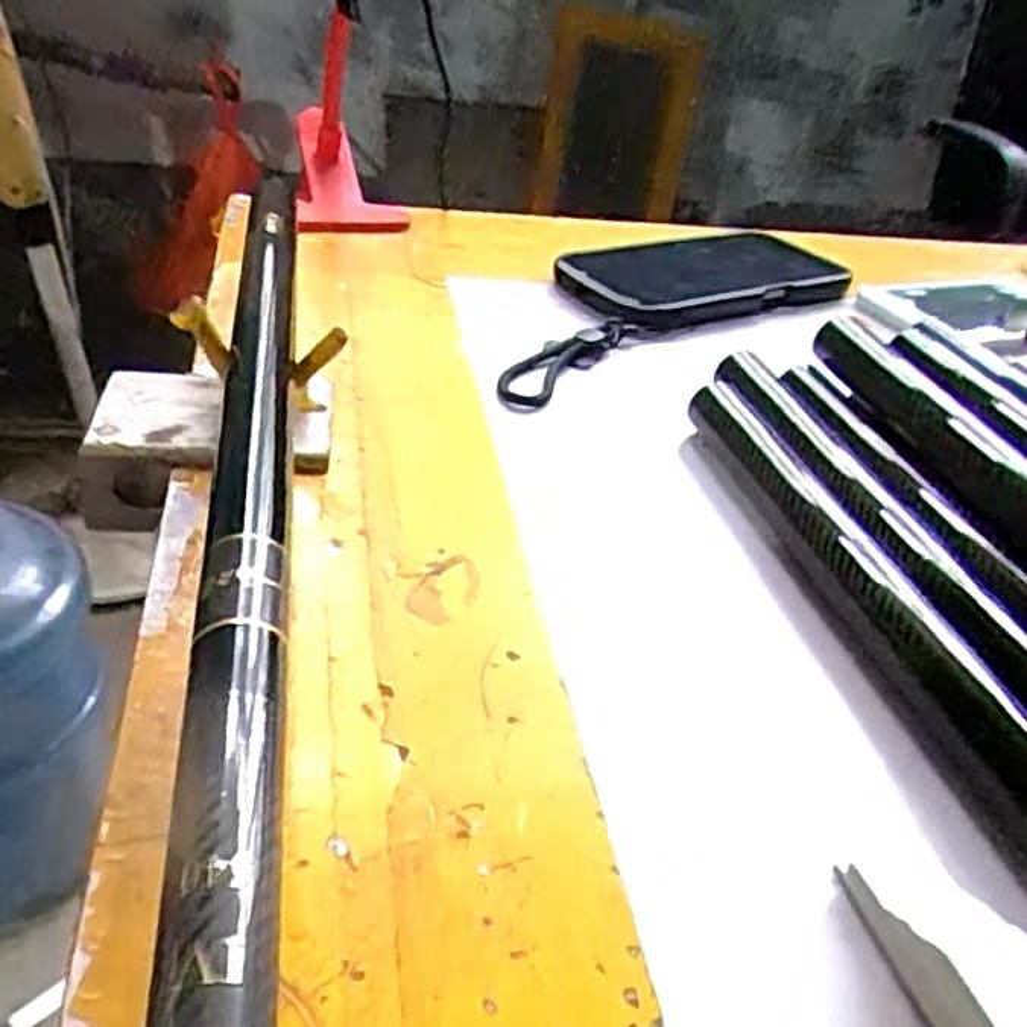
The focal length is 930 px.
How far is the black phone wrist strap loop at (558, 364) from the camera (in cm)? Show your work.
Edges: (508, 408), (614, 321)
Actual size across the line of sight ≈ 6.1 cm
Size in pixels = sqrt((614 - 508)^2 + (408 - 321)^2) = 137 px
Distance from the camera = focal length * actual size / size in pixels = 930 * 6.1 / 137 = 41.4 cm
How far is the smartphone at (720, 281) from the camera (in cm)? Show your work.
Edges: (574, 298), (842, 266)
Actual size across the line of sight ≈ 14.8 cm
Size in pixels = sqrt((842 - 574)^2 + (298 - 266)^2) = 270 px
Distance from the camera = focal length * actual size / size in pixels = 930 * 14.8 / 270 = 51.0 cm
